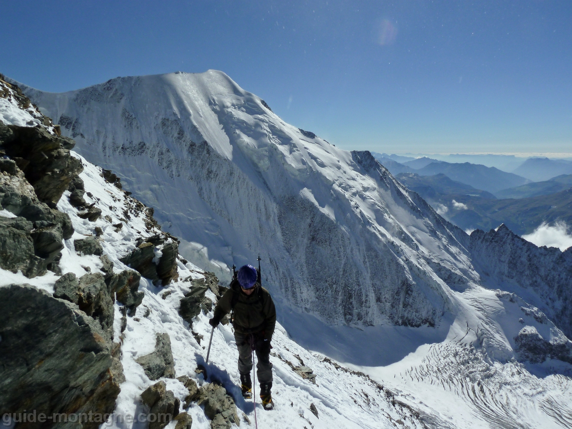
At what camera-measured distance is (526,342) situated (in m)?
53.3

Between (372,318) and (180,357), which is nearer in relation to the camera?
(180,357)

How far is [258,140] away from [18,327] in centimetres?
6003

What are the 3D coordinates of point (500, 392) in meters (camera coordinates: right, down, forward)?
(34.95, 28.97, 44.00)

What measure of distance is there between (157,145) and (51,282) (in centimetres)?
5455

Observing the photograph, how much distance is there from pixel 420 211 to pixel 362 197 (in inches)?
924

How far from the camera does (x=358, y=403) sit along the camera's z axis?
1655 cm

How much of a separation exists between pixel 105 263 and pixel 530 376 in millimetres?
70247

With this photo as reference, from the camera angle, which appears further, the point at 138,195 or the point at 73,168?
the point at 138,195

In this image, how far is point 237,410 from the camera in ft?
25.3

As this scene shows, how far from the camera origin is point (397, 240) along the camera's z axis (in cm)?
6347

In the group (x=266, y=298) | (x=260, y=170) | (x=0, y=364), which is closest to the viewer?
(x=0, y=364)

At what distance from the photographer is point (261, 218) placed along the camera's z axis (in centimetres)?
5531

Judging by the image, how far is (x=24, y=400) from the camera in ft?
15.2

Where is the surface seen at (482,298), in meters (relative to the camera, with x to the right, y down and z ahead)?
(44.25, 18.85, 60.69)

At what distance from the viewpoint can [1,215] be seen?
6.25m

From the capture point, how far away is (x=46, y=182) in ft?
30.6

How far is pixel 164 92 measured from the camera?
196 ft

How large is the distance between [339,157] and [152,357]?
75428mm

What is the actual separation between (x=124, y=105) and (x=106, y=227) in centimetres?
5697

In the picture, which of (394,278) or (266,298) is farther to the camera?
(394,278)

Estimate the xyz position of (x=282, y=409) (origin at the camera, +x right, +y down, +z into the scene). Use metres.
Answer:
(-0.13, 6.43, 8.89)

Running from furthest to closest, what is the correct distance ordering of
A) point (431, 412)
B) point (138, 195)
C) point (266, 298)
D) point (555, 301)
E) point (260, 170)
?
point (555, 301)
point (260, 170)
point (138, 195)
point (431, 412)
point (266, 298)
